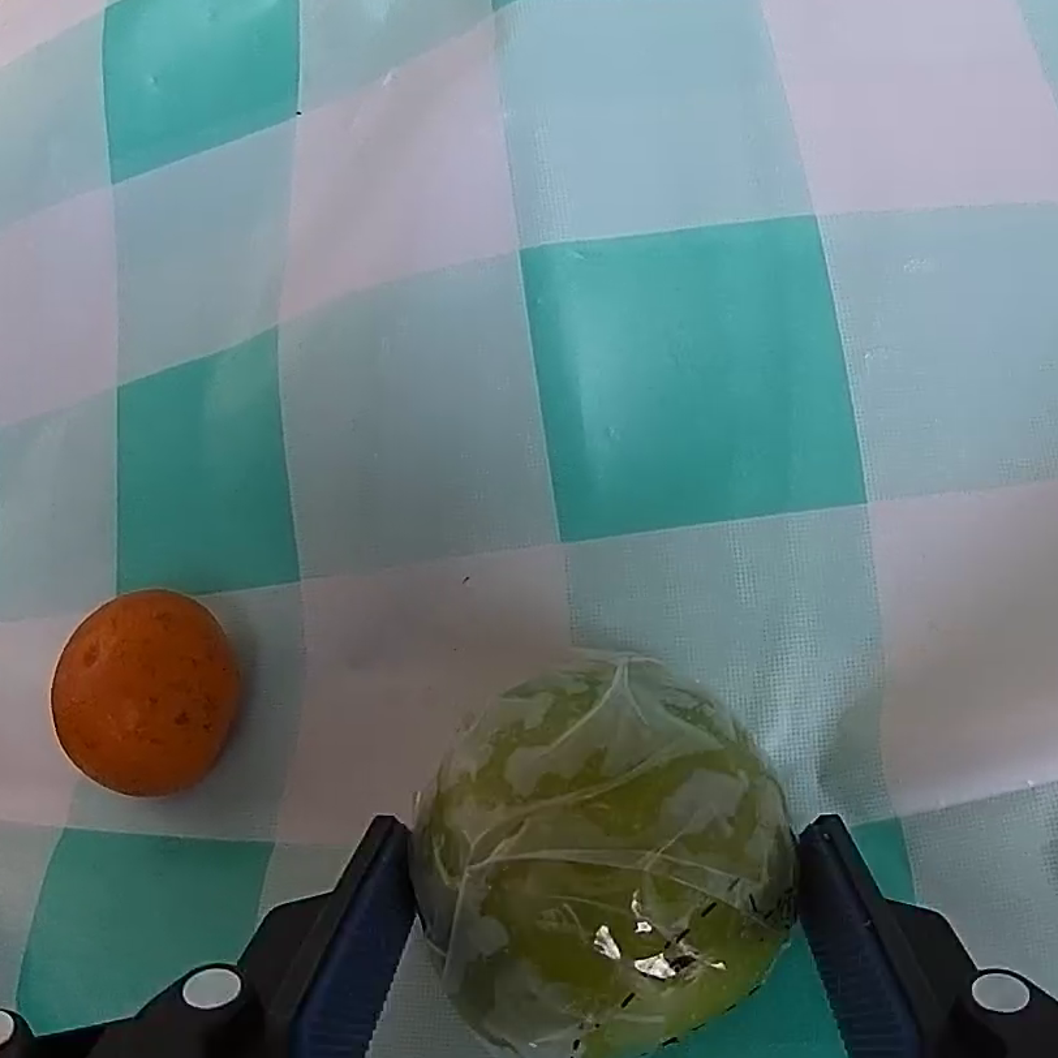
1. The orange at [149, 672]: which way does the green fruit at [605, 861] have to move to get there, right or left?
left
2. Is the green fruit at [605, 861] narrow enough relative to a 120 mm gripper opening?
yes
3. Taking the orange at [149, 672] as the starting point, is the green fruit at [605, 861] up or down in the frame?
down
